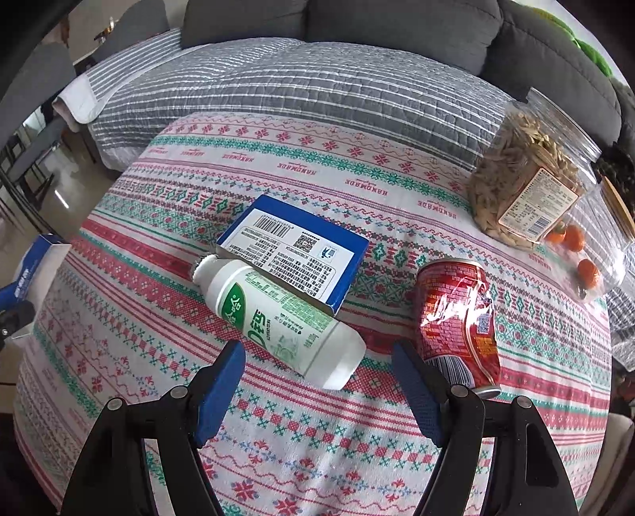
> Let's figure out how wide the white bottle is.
About 3.3 centimetres
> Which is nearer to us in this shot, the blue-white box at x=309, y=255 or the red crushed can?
The red crushed can
